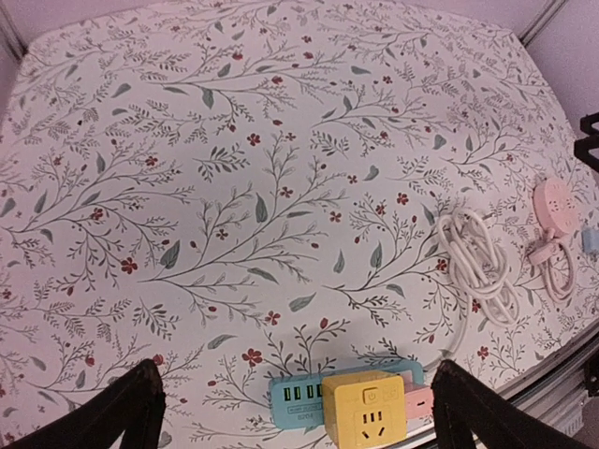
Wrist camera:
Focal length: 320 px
Suppose the image is mirrored across its horizontal midline. Is the pink block at [418, 402] then left or right of centre?
right
What sign is the pink block at [418, 402]'s horizontal offset from centre if rightward counts as positive, positive or negative?
positive
With respect to the yellow cube socket at [365, 419], does a rightward slide of the gripper in the camera image move it toward it or away from it?
toward it
